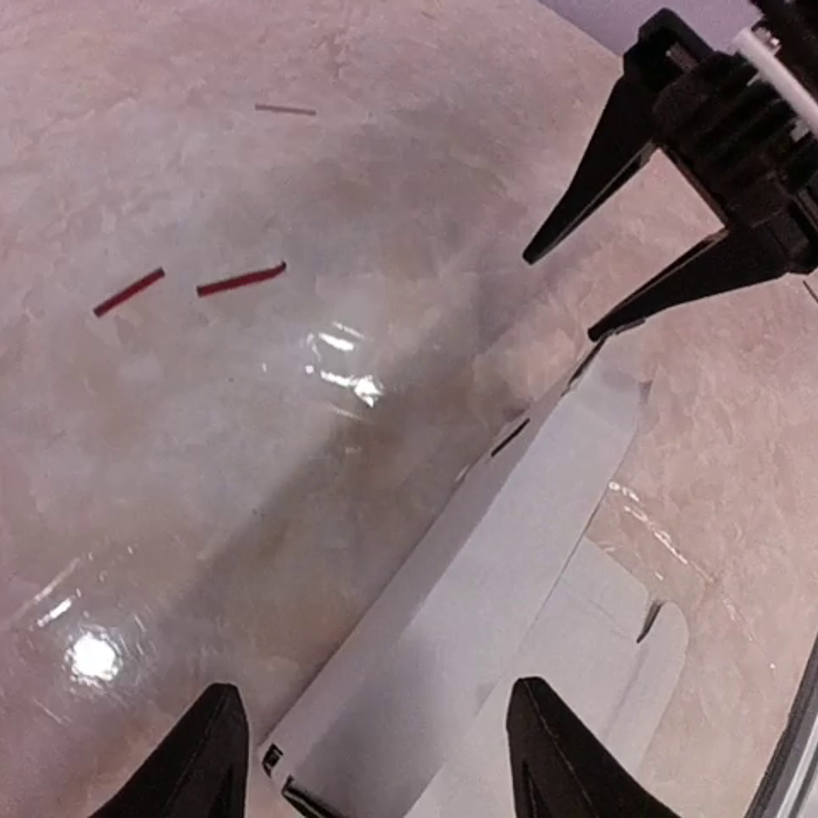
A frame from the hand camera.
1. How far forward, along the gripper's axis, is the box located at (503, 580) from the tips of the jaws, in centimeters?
4.0
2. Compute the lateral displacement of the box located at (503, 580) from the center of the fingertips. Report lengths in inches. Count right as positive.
1.2
